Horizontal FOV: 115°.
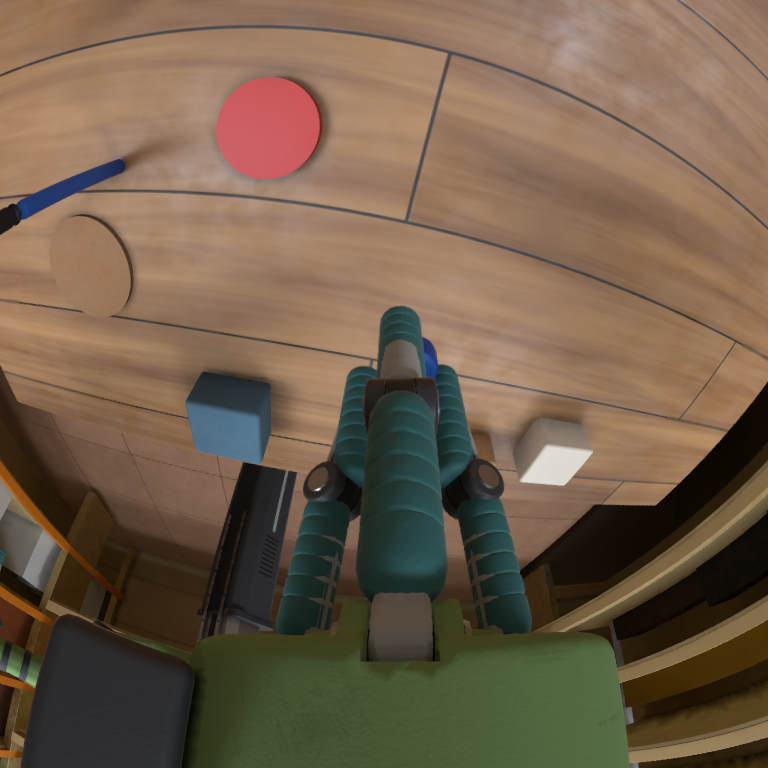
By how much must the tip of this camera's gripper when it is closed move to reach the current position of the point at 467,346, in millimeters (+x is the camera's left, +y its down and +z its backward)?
(-62, -30, -176)

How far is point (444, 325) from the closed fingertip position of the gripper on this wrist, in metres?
0.174

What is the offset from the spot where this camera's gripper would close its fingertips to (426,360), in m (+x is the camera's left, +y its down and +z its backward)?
(-0.008, -0.007, 0.003)

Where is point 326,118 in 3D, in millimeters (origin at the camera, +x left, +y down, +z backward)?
(36, -165, -197)

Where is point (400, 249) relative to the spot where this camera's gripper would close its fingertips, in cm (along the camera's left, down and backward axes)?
(-0.5, -9.3, -12.3)

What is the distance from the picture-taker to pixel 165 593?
250.2 centimetres

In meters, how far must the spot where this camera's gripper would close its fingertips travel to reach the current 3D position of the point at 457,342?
0.184

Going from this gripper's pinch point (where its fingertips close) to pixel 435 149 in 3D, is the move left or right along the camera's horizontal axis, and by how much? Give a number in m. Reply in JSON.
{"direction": "right", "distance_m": 0.026}

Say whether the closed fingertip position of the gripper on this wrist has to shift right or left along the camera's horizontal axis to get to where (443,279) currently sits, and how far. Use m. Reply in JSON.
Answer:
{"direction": "right", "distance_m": 0.037}

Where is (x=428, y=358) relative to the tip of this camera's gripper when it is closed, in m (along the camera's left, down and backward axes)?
(-0.009, -0.007, 0.004)

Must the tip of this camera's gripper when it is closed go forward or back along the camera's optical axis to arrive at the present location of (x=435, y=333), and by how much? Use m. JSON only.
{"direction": "forward", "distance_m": 0.168}

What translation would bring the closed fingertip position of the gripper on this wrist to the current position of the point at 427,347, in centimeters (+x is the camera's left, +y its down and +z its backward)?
(-0.9, -1.1, 0.2)

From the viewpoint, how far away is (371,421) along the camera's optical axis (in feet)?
0.255

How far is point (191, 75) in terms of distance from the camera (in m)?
0.169

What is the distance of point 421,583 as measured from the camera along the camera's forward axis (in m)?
0.047

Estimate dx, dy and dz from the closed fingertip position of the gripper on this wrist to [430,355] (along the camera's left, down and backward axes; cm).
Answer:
(-1.0, -0.8, 0.4)

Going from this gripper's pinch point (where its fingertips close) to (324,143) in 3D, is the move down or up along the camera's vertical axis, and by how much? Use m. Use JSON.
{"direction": "up", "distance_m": 0.151}
